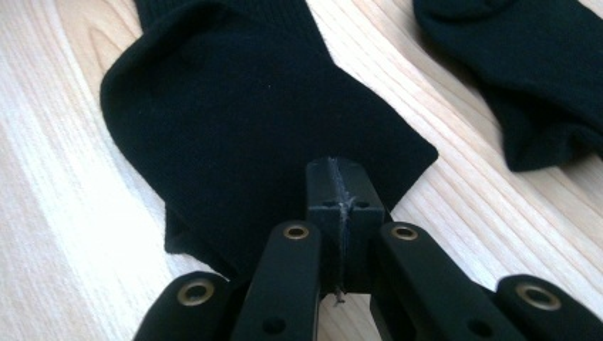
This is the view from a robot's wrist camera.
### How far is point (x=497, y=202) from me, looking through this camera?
~12.0 centimeters.

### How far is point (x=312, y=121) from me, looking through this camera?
~10.3 centimeters.

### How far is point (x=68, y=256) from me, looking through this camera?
~10.3 centimeters.

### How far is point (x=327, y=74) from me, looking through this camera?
~11.4 centimeters.

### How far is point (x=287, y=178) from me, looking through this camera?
~9.6 centimeters.

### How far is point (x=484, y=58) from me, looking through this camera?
~12.7 centimeters.

